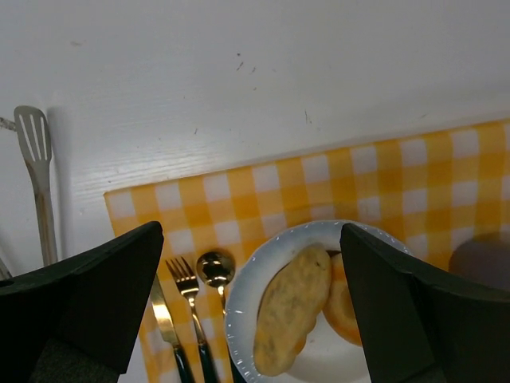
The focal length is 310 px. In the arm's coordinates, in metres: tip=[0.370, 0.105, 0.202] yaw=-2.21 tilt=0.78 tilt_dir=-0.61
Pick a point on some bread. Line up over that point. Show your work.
Bread: at (295, 297)
Where the gripper would land: (263, 193)
Error right in the image ≈ 0.030 m
Error up in the image ≈ -0.089 m
Image right, in the arm's axes = (cos(yaw), sin(yaw)) = (cos(-2.21), sin(-2.21)) = (-0.597, -0.803)
Image up, in the arm's axes = (-sin(yaw), cos(yaw)) = (0.803, -0.597)
Move = error right × image right + error up × image up = 0.030 × (-0.597, -0.803) + (-0.089) × (0.803, -0.597) = (-0.089, 0.029) m
Goal = tip + move = (0.370, 0.105) + (-0.089, 0.029) = (0.281, 0.134) m
Length of the move = √((-0.089)² + 0.029²) = 0.094 m
Lined up before moving (within 0.02 m)? 0.094 ≥ 0.02, so no
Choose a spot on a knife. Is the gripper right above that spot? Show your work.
Knife: at (160, 307)
Where the gripper would land: (263, 193)
Error right in the image ≈ -0.114 m
Error up in the image ≈ -0.127 m
Image right, in the arm's axes = (cos(yaw), sin(yaw)) = (cos(-2.21), sin(-2.21)) = (-0.597, -0.803)
Image up, in the arm's axes = (-sin(yaw), cos(yaw)) = (0.803, -0.597)
Move = error right × image right + error up × image up = -0.114 × (-0.597, -0.803) + (-0.127) × (0.803, -0.597) = (-0.034, 0.167) m
Goal = tip + move = (0.370, 0.105) + (-0.034, 0.167) = (0.336, 0.272) m
Length of the move = √((-0.034)² + 0.167²) = 0.170 m
Lined up (within 0.02 m)? 0.170 ≥ 0.02, so no
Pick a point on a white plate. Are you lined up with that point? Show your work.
White plate: at (328, 359)
Where the gripper would land: (263, 193)
Error right in the image ≈ 0.070 m
Error up in the image ≈ -0.182 m
Image right, in the arm's axes = (cos(yaw), sin(yaw)) = (cos(-2.21), sin(-2.21)) = (-0.597, -0.803)
Image up, in the arm's axes = (-sin(yaw), cos(yaw)) = (0.803, -0.597)
Move = error right × image right + error up × image up = 0.070 × (-0.597, -0.803) + (-0.182) × (0.803, -0.597) = (-0.188, 0.052) m
Goal = tip + move = (0.370, 0.105) + (-0.188, 0.052) = (0.182, 0.157) m
Length of the move = √((-0.188)² + 0.052²) = 0.195 m
Lined up (within 0.02 m)? 0.195 ≥ 0.02, so no
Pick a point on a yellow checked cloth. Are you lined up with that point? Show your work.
Yellow checked cloth: at (434, 189)
Where the gripper would land: (263, 193)
Error right in the image ≈ 0.173 m
Error up in the image ≈ 0.004 m
Image right, in the arm's axes = (cos(yaw), sin(yaw)) = (cos(-2.21), sin(-2.21)) = (-0.597, -0.803)
Image up, in the arm's axes = (-sin(yaw), cos(yaw)) = (0.803, -0.597)
Move = error right × image right + error up × image up = 0.173 × (-0.597, -0.803) + 0.004 × (0.803, -0.597) = (-0.100, -0.141) m
Goal = tip + move = (0.370, 0.105) + (-0.100, -0.141) = (0.270, -0.036) m
Length of the move = √((-0.100)² + (-0.141)²) = 0.173 m
Lined up (within 0.02 m)? 0.173 ≥ 0.02, so no
